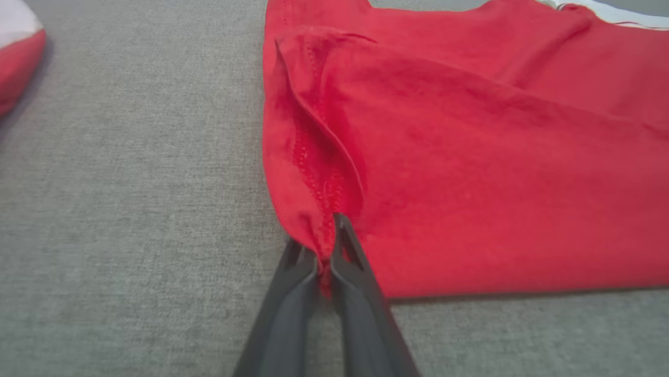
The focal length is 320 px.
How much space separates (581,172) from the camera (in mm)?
134

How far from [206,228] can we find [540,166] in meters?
0.14

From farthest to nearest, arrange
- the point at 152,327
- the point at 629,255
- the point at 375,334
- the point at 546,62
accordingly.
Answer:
the point at 546,62 → the point at 629,255 → the point at 152,327 → the point at 375,334

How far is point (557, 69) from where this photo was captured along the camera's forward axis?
186mm

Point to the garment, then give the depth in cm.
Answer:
(496,167), 13.3 cm

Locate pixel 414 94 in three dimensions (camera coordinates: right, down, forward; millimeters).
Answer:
(37, -43, 148)

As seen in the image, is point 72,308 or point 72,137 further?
point 72,137

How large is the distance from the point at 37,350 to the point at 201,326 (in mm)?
50

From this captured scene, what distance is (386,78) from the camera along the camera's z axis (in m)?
0.15

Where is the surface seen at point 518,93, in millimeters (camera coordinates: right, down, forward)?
(88, -45, 152)

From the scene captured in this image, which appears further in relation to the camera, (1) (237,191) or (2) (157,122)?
(2) (157,122)

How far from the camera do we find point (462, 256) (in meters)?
0.11

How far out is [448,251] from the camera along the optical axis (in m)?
0.11

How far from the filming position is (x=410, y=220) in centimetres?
11.8

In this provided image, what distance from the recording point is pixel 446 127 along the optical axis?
14.3cm

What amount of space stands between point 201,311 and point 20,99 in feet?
0.51

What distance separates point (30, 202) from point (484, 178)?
0.595 ft

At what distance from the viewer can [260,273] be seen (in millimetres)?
107
